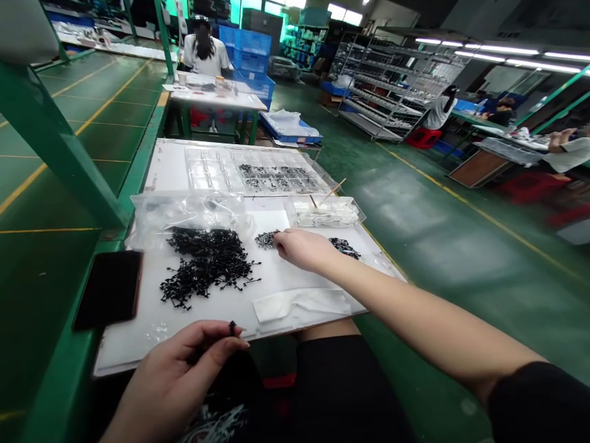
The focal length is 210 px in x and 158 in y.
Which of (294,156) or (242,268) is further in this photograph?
(294,156)

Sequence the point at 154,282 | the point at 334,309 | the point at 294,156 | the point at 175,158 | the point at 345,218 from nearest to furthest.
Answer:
the point at 154,282
the point at 334,309
the point at 345,218
the point at 175,158
the point at 294,156

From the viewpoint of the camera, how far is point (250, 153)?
0.85 m

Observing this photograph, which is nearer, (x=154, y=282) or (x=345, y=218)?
(x=154, y=282)

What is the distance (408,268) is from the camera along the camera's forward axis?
169.5 cm

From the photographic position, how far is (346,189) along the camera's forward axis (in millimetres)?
2330

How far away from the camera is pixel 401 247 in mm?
1908

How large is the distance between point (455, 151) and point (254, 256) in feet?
16.74

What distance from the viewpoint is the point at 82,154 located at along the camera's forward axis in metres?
0.30

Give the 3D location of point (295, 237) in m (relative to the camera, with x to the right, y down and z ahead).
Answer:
(0.000, 0.038, 0.378)

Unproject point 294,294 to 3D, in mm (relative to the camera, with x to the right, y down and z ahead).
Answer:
(-2, 193, 434)

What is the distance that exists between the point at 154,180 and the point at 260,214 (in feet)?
1.15

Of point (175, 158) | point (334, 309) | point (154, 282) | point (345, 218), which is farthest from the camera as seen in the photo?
point (175, 158)

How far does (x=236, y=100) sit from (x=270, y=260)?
156.2 centimetres

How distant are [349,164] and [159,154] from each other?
2561 mm

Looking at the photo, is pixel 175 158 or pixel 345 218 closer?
pixel 345 218

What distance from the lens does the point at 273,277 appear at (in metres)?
0.45

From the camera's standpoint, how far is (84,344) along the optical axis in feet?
0.98

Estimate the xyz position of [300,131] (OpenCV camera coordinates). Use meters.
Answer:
(0.039, -0.893, 1.581)

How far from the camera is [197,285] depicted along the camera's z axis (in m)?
0.39

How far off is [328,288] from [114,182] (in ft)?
2.22

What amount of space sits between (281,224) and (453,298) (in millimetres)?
1771

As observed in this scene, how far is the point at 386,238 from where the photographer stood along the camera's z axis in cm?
190.1
